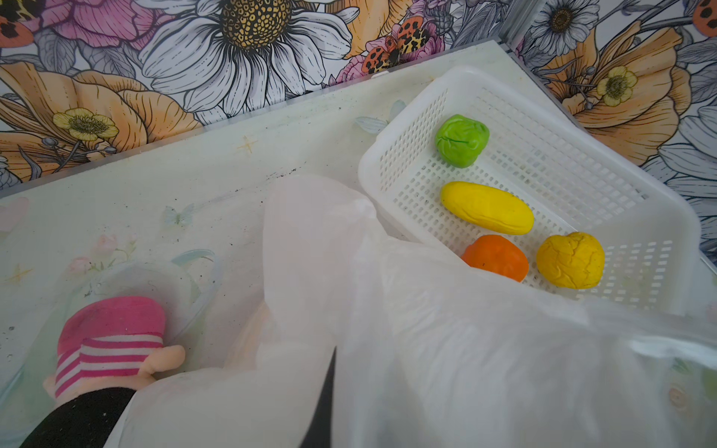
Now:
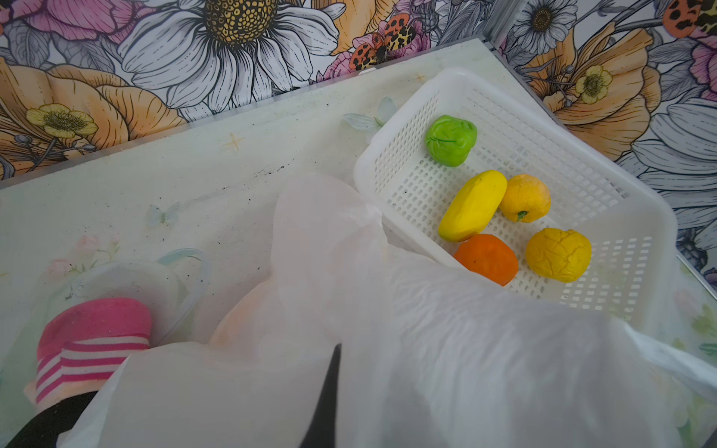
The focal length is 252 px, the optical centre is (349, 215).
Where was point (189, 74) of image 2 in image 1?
[206, 79]
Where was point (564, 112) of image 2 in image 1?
[584, 115]
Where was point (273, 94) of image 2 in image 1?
[287, 98]
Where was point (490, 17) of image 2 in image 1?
[507, 19]
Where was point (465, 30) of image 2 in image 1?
[481, 31]
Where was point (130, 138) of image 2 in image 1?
[148, 141]
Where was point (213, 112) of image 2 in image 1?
[228, 116]
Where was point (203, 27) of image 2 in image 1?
[219, 33]
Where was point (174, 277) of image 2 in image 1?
[187, 277]
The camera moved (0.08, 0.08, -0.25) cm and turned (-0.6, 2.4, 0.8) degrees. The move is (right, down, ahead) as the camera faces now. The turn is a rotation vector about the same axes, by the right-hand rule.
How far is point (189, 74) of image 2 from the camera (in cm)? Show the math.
Same point in image 1: (206, 79)
Lens distortion: small, but non-square pixels can throw off triangulation
Depth by eye: about 38.1 cm
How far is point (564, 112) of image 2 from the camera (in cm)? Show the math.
Same point in image 1: (584, 115)
Lens distortion: small
With the camera's turn undone = (584, 115) rotated by (0.6, -2.4, -0.8) degrees = (565, 113)
Shift in x = 565 - 564 = 1 px, too small to triangulate
Depth by eye: about 55.8 cm
